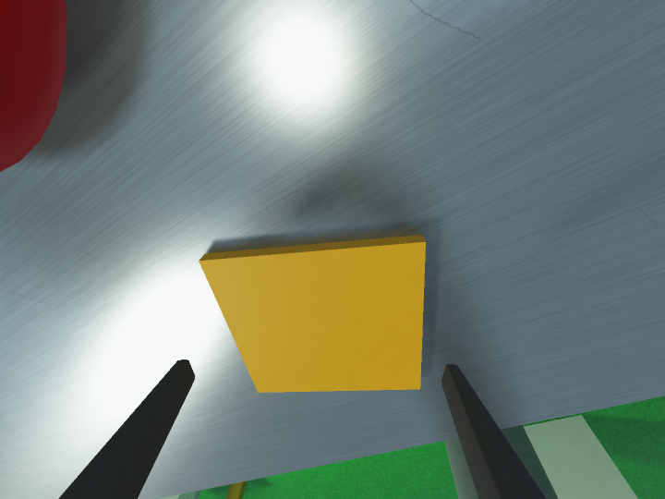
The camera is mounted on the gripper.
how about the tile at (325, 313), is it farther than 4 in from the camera yes
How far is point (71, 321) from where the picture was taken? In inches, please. 6.9 in
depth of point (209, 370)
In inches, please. 7.5 in
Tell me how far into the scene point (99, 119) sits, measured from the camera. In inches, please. 4.4 in
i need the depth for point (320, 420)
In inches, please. 8.5 in
